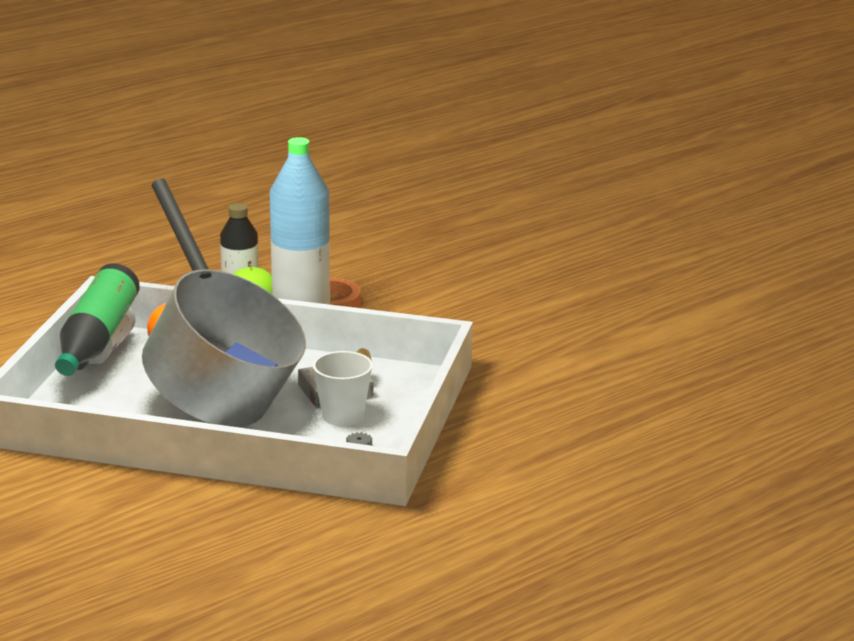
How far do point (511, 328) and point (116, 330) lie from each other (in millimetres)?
605

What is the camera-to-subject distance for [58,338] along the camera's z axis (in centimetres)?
261.4

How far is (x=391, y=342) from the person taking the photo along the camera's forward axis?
265.2 centimetres

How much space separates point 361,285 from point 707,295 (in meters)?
0.560

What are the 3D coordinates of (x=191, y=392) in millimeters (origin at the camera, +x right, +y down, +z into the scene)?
(-317, 97, 2402)

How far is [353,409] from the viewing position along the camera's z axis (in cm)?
247.0

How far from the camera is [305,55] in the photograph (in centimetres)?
399.0

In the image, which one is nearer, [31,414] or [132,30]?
[31,414]

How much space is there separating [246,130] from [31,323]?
0.911 m

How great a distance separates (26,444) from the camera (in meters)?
2.405

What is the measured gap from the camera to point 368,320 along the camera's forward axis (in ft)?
8.678

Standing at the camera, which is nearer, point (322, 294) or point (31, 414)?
point (31, 414)

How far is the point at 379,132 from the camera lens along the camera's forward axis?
3549 millimetres

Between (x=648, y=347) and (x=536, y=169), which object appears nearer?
(x=648, y=347)

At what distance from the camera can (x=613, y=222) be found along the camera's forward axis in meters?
3.157

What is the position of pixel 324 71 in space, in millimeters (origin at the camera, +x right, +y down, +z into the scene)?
(-224, -542, 3888)

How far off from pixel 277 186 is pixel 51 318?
0.382 metres

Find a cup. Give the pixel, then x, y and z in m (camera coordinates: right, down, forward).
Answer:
(342, 386), at (-0.115, 0.090, 2.442)
